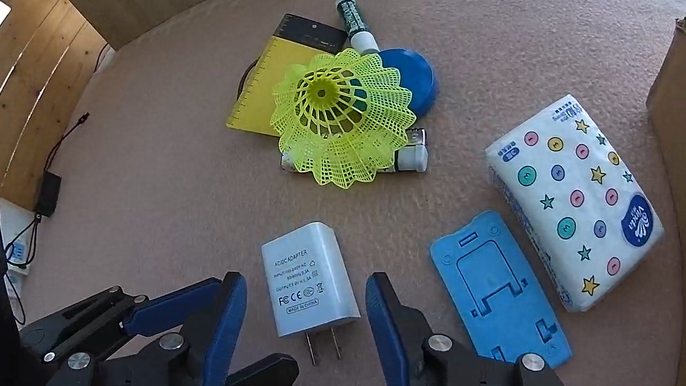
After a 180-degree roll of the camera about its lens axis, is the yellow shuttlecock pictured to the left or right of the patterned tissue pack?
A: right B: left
A
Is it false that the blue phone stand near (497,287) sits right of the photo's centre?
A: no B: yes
A
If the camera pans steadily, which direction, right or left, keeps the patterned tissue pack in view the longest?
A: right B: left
A
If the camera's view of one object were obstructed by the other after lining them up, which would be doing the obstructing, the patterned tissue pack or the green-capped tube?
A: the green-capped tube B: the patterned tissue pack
B
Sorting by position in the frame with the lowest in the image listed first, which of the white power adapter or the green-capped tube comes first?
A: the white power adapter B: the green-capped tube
A
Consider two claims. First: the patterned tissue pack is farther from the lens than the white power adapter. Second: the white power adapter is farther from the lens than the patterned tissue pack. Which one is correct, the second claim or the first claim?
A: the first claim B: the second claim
B
